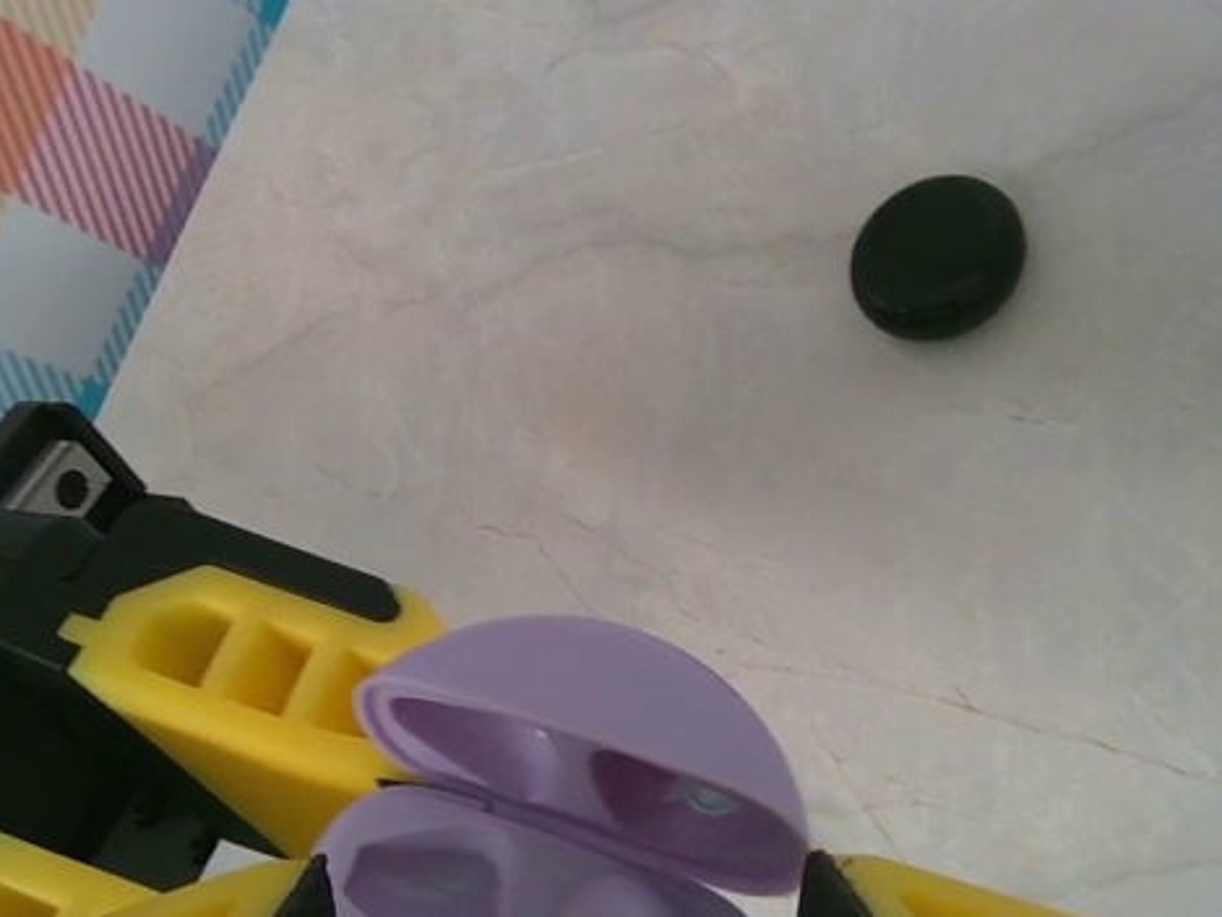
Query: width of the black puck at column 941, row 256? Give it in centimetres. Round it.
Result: About 5cm
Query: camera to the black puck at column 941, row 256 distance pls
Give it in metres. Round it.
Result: About 0.29m
